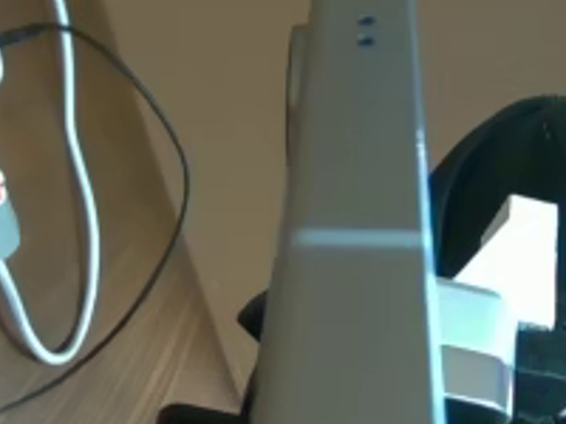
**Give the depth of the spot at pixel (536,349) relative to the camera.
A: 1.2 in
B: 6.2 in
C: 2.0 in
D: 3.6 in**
B

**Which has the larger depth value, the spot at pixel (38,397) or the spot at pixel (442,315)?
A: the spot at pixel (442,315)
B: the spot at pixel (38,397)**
B

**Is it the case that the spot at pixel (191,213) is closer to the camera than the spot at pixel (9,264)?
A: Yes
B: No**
B

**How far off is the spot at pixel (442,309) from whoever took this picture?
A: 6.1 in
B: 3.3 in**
A

